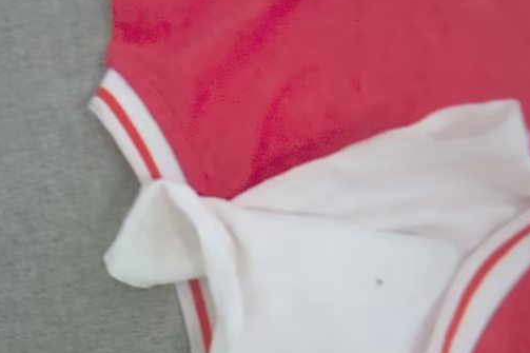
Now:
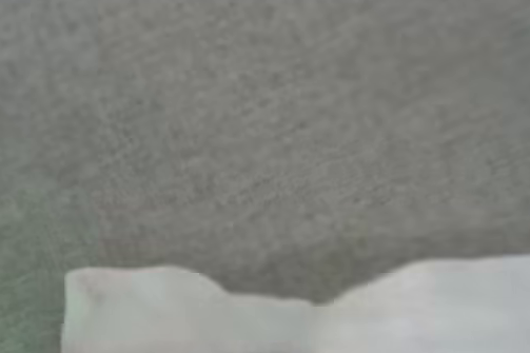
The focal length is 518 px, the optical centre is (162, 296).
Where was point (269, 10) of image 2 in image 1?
out of view
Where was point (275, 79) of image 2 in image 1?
out of view
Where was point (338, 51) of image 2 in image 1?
out of view
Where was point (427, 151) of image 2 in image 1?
out of view
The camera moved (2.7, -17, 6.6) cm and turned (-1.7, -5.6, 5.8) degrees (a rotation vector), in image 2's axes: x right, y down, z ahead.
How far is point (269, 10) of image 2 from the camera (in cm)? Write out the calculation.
Match in image 1: out of view, so can't triangulate
Depth: about 12.8 cm
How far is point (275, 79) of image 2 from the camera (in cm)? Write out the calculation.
Match in image 1: out of view, so can't triangulate
Depth: about 12.5 cm
